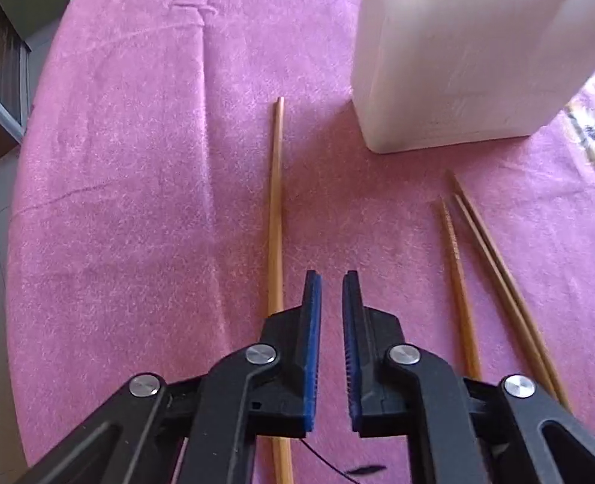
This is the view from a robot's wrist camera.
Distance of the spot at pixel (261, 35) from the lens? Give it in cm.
About 24.2 cm.
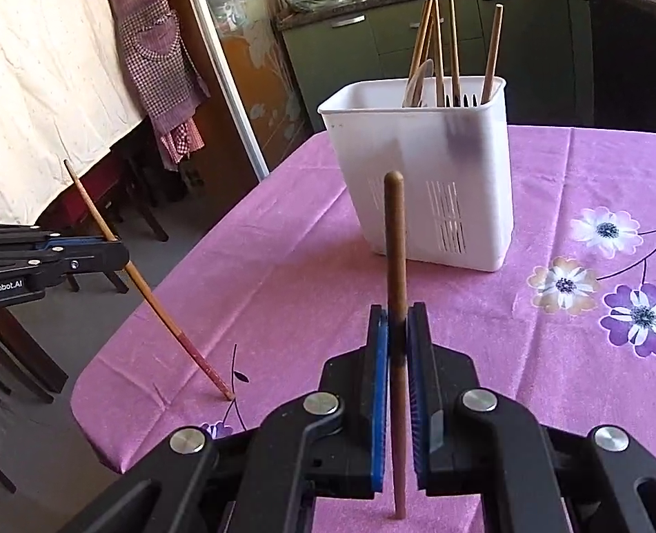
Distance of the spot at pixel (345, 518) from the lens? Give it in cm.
About 24.0 cm.
